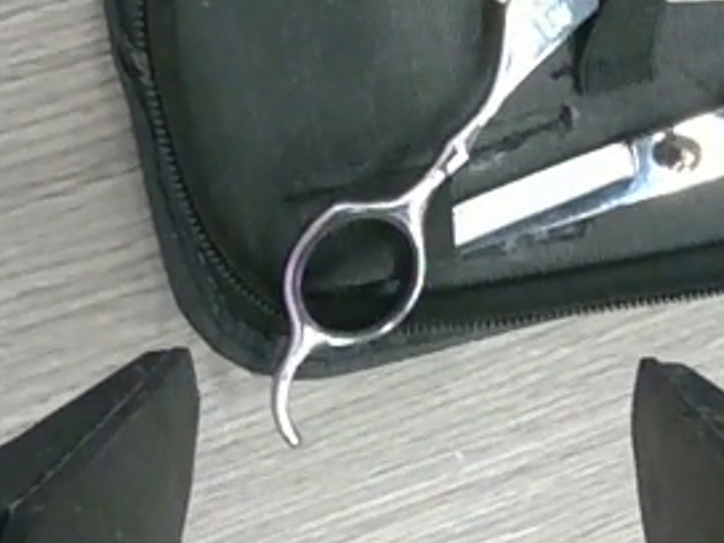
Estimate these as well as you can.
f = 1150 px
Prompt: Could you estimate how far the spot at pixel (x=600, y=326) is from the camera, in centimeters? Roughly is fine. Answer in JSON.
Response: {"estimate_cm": 24}

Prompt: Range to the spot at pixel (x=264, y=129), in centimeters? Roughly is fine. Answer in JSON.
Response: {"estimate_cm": 20}

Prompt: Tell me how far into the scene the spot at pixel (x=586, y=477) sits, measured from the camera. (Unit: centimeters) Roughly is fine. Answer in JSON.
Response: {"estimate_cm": 25}

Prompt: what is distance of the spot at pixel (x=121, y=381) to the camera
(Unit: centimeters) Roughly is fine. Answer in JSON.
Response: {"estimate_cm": 13}

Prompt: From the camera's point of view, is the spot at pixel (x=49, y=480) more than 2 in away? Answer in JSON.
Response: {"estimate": true}

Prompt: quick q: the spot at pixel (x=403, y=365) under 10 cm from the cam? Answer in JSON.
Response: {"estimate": false}

